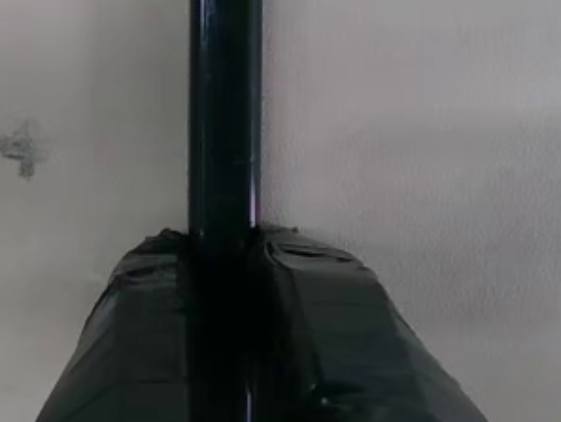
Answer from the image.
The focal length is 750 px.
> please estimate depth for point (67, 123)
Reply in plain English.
Approximately 93 mm.
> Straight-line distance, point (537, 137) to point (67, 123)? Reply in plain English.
I'd say 61 mm.
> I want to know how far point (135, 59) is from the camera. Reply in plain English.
That's 92 mm.
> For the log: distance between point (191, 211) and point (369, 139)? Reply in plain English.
It's about 25 mm.
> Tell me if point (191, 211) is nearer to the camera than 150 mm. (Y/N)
Y
